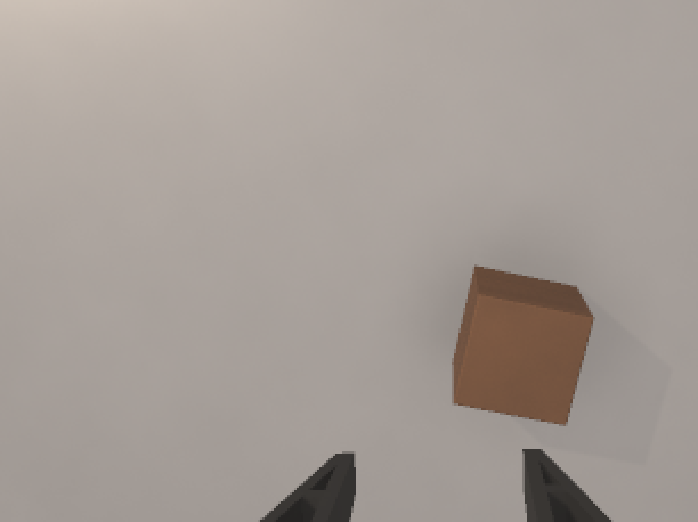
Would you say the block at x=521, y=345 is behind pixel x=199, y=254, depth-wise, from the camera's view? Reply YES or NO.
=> NO
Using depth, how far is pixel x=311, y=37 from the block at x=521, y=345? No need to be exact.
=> Somewhere around 144 millimeters.
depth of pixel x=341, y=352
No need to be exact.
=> It's roughly 368 millimeters from the lens.
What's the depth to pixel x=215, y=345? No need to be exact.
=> Roughly 373 millimeters.
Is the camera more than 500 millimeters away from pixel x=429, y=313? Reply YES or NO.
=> NO
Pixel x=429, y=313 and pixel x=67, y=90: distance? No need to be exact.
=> The distance is about 169 millimeters.
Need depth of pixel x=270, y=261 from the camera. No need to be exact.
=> About 361 millimeters.
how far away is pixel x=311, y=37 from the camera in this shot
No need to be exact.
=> The depth is 337 millimeters.
